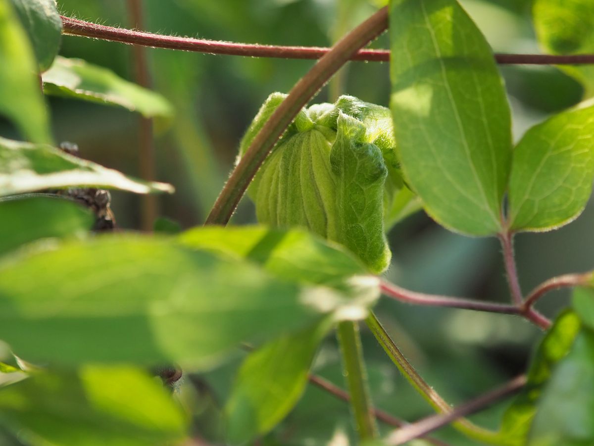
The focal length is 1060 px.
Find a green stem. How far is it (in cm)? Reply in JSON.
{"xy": [291, 112], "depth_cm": 15.7}
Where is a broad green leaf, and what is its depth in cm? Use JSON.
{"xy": [290, 256], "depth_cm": 13.3}
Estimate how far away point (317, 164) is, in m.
0.169
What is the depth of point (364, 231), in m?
0.163
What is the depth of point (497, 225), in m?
0.162
